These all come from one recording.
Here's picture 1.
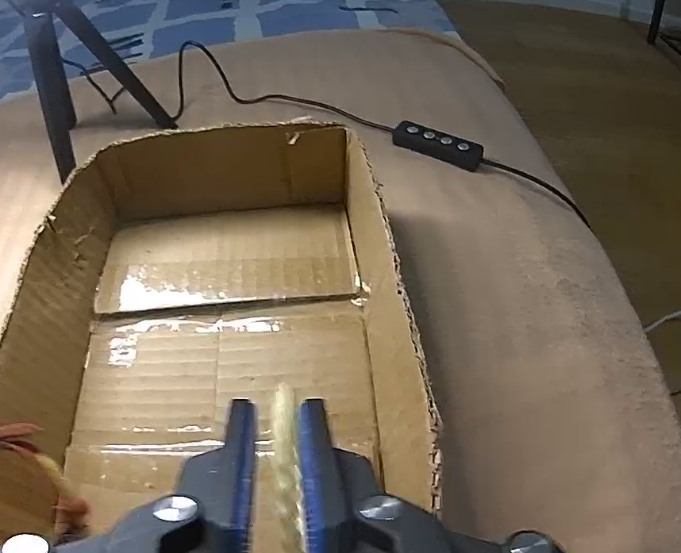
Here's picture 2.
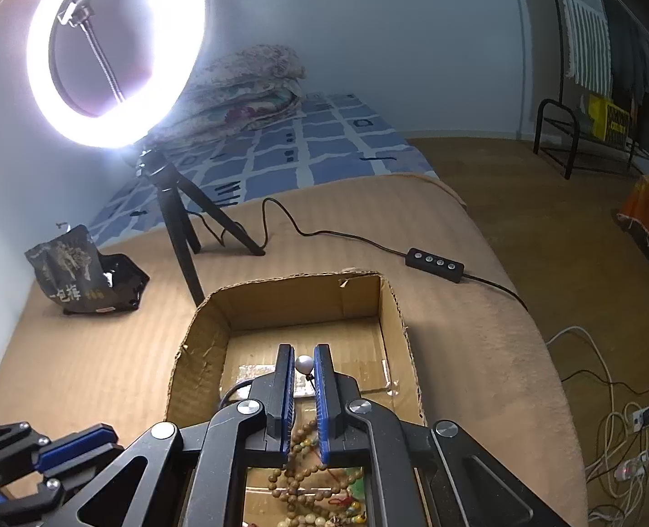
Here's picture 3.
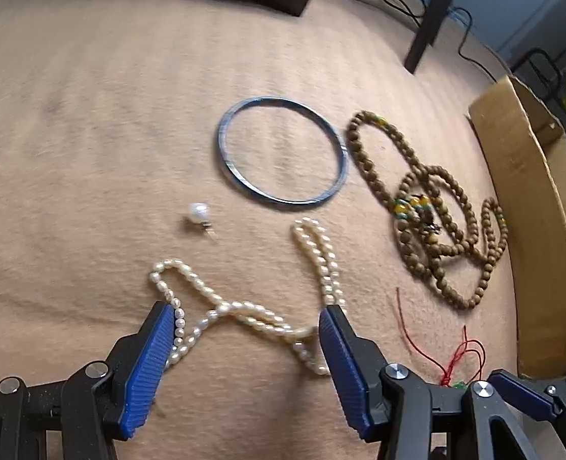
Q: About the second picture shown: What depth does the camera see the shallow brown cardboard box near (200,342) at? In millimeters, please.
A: The camera is separated from the shallow brown cardboard box near (200,342) by 225 mm.
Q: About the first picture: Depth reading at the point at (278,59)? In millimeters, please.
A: From where the picture was taken, the point at (278,59) is about 471 mm away.
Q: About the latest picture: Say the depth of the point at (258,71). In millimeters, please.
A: The distance from the camera to the point at (258,71) is 176 mm.
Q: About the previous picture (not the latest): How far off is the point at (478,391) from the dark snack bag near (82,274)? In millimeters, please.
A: As the crow flies, the dark snack bag near (82,274) to the point at (478,391) is 506 mm.
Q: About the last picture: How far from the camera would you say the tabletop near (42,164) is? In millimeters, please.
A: The scene depth at the tabletop near (42,164) is 111 mm.
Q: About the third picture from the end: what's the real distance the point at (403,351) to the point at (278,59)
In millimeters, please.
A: The 3D distance between the point at (403,351) and the point at (278,59) comes to 389 mm.
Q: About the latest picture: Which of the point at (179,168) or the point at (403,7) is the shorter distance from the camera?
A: Of the point at (179,168) and the point at (403,7), the lower depth value goes to the point at (179,168).
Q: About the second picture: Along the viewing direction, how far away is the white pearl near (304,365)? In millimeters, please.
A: The image puts the white pearl near (304,365) at a depth of 117 mm.
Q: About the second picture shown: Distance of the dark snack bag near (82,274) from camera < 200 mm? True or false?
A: false
